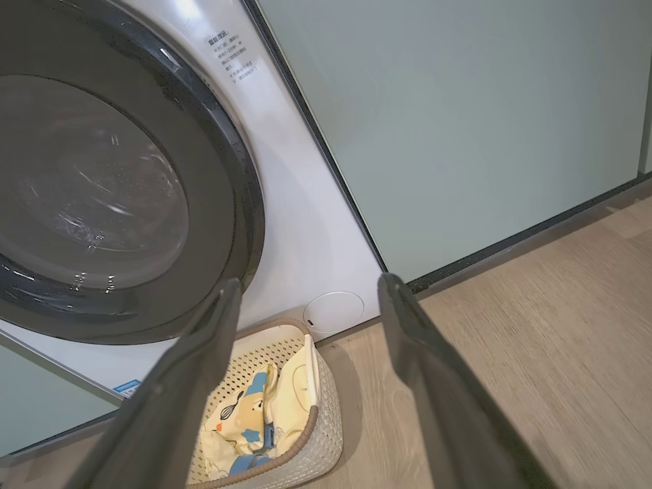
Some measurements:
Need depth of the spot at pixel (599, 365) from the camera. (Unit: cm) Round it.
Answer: 46
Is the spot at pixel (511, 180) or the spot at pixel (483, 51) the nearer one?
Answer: spot at pixel (483, 51)
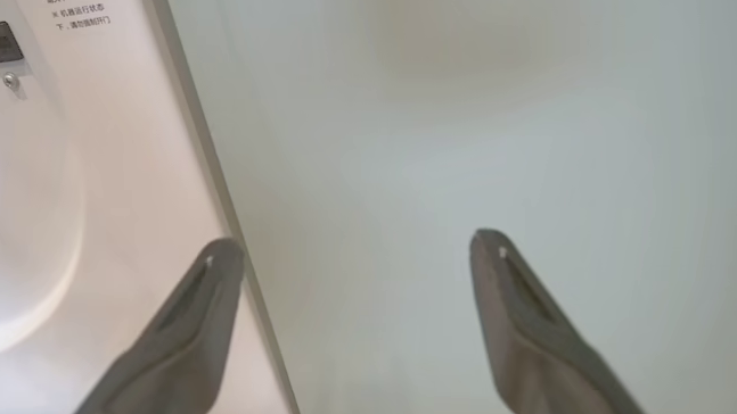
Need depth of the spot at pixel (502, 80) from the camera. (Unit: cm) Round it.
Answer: 30
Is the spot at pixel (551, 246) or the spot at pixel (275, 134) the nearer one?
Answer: spot at pixel (275, 134)
